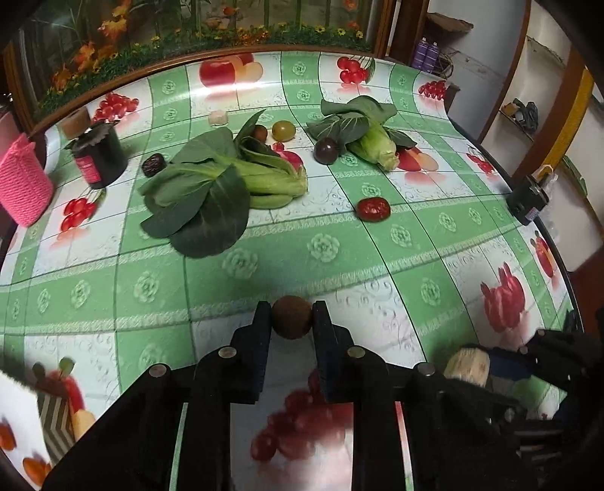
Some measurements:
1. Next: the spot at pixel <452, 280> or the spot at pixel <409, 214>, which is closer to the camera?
The spot at pixel <452, 280>.
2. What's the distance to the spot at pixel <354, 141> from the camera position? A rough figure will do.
21 cm.
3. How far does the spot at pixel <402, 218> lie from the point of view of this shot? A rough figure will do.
19 cm.
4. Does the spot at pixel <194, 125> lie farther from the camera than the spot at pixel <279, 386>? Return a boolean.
True
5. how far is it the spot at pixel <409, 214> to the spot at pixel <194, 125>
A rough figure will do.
27 cm.
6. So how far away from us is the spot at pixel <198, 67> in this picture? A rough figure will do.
23 cm.
